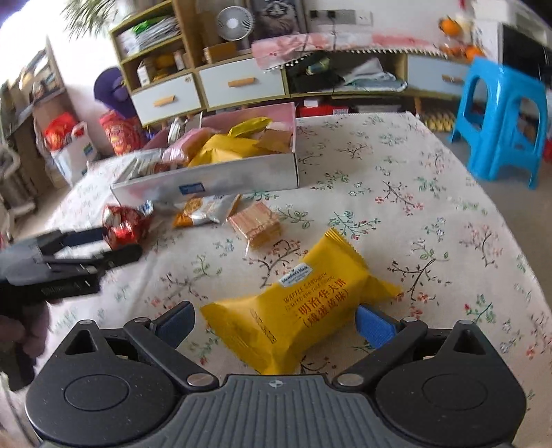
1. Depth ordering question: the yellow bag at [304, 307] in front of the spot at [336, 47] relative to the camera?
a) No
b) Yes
b)
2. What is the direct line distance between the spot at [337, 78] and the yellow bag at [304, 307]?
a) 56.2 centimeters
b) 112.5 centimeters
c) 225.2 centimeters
b)
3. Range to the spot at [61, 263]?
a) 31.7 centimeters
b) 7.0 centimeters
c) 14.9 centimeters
c)
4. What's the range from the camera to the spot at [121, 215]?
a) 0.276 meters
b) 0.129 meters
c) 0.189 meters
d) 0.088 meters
a)
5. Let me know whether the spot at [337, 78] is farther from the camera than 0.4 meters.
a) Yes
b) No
a)
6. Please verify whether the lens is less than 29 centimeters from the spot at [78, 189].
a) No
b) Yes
a)
